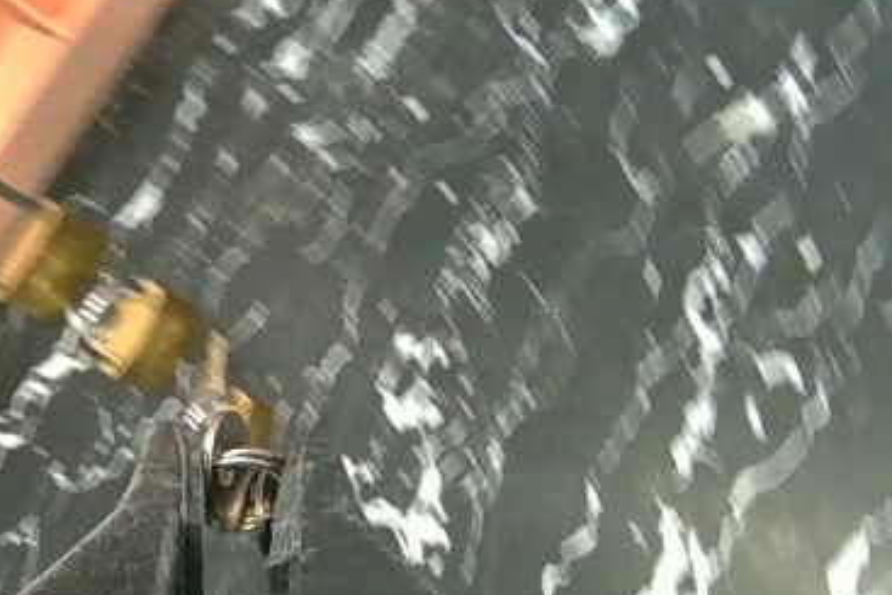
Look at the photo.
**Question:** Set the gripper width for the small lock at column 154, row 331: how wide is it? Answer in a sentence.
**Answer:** I'd estimate 4.1 centimetres.

